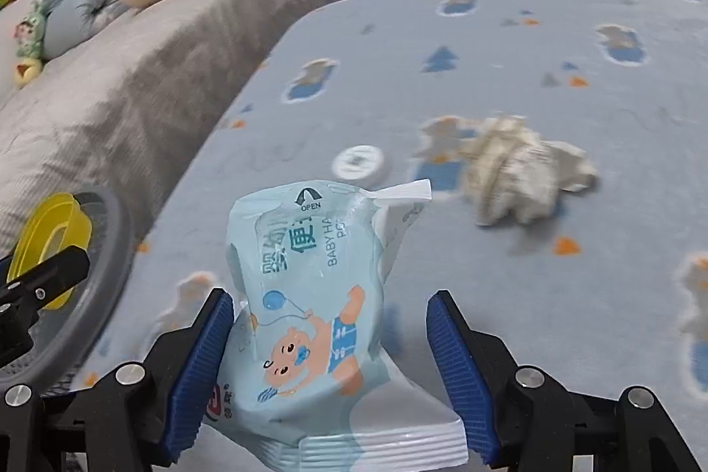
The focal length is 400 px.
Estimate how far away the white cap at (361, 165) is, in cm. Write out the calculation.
Real size ≈ 4.3 cm
Endpoints: (335, 157), (388, 173)
Apparent size = √((388 − 335)² + (173 − 157)²) = 55 px
Distance from the camera = focal length × real size / apparent size = 400 × 4.3 / 55 = 31.3 cm
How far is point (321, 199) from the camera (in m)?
0.12
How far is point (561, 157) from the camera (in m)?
0.23
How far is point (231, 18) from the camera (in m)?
0.82
